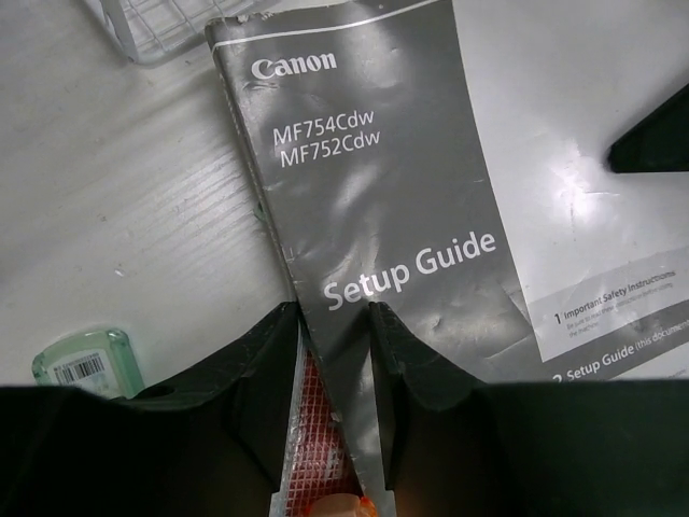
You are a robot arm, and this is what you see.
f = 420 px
In three-dimensional space, how far apart are the green bottle at (86,364) and the spot at pixel (47,46) (centimetres)?
about 11 centimeters
